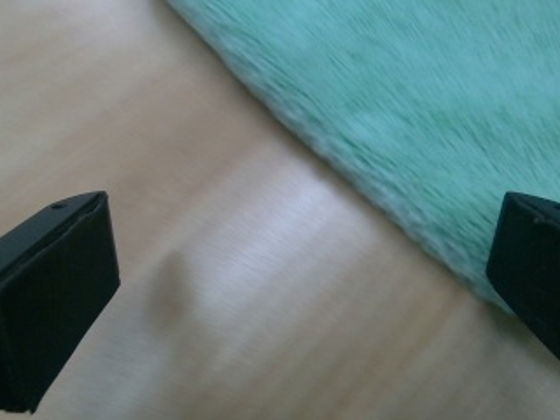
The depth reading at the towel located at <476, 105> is 11 cm.
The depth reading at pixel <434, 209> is 11 cm.
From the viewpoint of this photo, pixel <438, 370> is 10 cm away.
